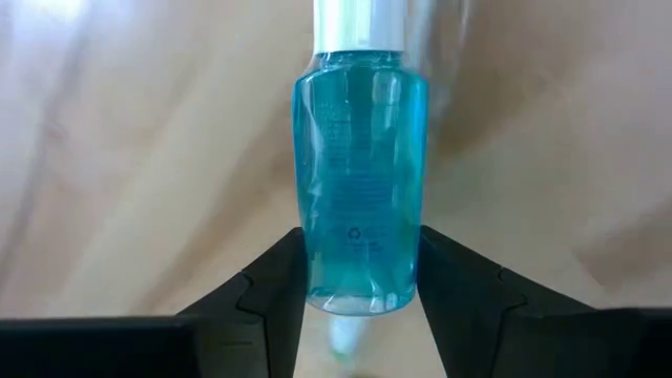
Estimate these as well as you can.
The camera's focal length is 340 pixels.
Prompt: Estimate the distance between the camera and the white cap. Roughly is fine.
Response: 0.08 metres

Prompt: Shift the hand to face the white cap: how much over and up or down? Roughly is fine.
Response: 0.01 metres left, 0.06 metres up

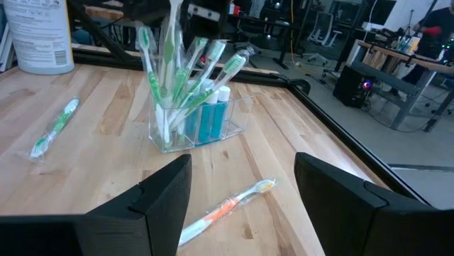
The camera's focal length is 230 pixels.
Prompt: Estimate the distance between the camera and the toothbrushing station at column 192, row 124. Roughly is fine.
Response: 0.38 metres

